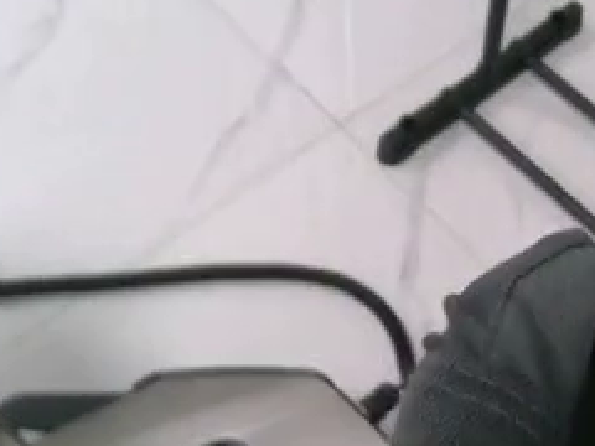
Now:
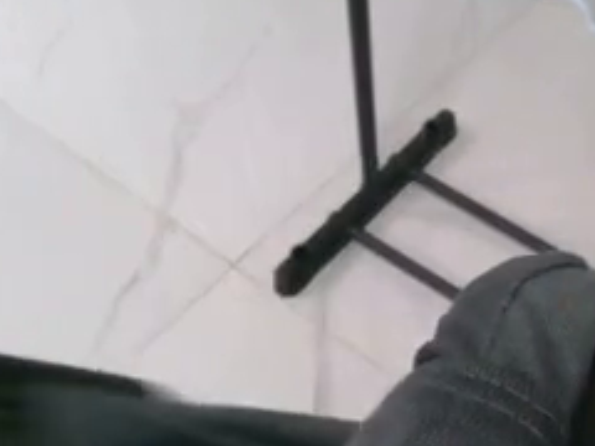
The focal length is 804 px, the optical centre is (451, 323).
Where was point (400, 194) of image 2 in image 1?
[515, 80]
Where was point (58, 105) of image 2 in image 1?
out of view
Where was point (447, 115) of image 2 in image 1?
[575, 8]
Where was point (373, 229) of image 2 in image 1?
[483, 111]
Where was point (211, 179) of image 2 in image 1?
[328, 35]
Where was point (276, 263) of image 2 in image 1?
[382, 130]
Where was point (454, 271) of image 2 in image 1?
[555, 166]
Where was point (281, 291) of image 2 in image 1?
[382, 158]
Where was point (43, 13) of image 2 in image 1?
out of view
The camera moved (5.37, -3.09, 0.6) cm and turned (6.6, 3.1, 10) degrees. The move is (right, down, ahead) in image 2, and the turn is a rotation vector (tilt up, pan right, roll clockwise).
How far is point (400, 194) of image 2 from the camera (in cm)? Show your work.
Match in image 1: (515, 80)
Lens distortion: small
With the camera's turn undone = (515, 80) rotated by (-6.6, -3.1, -10) degrees = (436, 175)
Disparity in x = 436 - 400 = 36 px
Pixels from centre = 436 - 451 = -15 px
Depth = (focal length * move right - pixels from centre * move ahead) / disparity = (804 * 5.37 - (-15) * 0.6) / 36 = (4317.48 - (-9)) / 36 = 4326.48 / 36 = 120.2 cm
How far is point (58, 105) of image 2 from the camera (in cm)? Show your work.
Match in image 1: out of view, so can't triangulate
Depth ~ 127.7 cm
